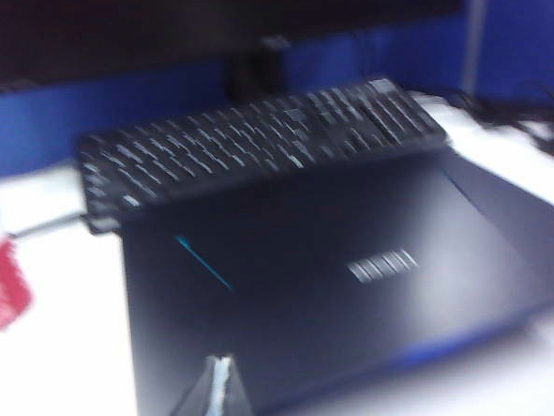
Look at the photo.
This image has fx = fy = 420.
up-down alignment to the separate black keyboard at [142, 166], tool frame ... 126 mm down
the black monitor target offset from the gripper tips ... 199 mm left / 21 mm up / 371 mm forward
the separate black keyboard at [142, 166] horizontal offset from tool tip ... 127 mm left
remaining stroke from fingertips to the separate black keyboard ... 362 mm
